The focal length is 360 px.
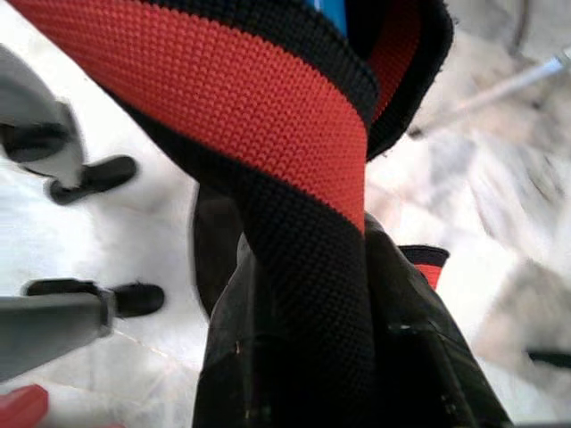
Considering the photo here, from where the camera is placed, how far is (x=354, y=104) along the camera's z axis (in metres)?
0.057

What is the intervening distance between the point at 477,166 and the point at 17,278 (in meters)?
1.150

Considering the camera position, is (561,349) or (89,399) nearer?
(89,399)

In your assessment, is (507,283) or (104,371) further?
(507,283)

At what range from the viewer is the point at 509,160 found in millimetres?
1033

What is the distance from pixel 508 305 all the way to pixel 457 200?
30.9cm

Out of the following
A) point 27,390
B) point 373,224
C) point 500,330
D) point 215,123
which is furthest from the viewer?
point 500,330

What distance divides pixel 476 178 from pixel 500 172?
80 mm

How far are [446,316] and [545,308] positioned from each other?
1155 millimetres

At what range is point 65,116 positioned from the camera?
45.5cm

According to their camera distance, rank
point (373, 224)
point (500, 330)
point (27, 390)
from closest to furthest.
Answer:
point (373, 224)
point (27, 390)
point (500, 330)

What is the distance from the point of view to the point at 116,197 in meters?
0.786

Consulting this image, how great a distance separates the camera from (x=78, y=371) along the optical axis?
726mm

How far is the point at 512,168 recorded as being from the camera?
1.029 meters

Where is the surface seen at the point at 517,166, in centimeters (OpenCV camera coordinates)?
(67.3, -12.6, 103.4)

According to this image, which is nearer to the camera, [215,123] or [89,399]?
[215,123]

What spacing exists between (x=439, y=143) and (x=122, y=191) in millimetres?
828

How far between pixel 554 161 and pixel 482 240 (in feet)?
1.170

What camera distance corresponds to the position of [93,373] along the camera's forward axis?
72.9 centimetres

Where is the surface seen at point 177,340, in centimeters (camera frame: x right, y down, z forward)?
(-22.7, 27.6, 76.3)

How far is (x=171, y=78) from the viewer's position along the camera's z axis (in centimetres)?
5.2

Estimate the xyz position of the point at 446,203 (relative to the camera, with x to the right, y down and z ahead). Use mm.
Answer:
(437, -17, 972)

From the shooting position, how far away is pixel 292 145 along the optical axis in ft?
0.177
